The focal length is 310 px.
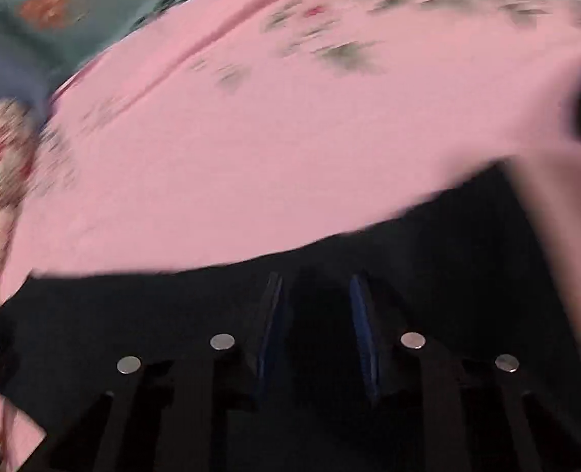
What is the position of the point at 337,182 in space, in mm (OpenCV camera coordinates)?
(24, -28, 161)

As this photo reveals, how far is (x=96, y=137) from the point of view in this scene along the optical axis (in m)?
0.350

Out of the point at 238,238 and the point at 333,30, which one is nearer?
the point at 238,238

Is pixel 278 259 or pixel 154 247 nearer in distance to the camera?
pixel 278 259

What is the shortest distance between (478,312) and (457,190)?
0.057m

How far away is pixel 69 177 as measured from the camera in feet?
1.169

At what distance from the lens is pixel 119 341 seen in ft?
0.566

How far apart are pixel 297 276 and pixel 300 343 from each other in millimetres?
30

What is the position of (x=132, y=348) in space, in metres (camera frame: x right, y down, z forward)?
(-0.096, 0.069, 0.164)

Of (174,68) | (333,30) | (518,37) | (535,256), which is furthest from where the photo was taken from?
(174,68)

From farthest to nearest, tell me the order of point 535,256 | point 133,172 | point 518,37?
point 133,172, point 518,37, point 535,256

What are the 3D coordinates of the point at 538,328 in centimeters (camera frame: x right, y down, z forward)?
(8.8, 3.7, 8.4)

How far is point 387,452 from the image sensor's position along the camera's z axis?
0.092 meters

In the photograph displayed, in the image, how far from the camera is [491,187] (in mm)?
119

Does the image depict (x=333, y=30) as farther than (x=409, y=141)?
Yes

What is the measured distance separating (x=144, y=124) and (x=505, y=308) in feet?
1.125

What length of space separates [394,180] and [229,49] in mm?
241

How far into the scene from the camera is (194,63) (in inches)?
11.74

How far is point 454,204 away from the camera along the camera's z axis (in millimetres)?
124

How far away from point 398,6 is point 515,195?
0.197m

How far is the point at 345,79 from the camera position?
0.192 metres

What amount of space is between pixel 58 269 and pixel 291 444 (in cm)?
31.2

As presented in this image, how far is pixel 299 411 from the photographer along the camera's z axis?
0.113 meters
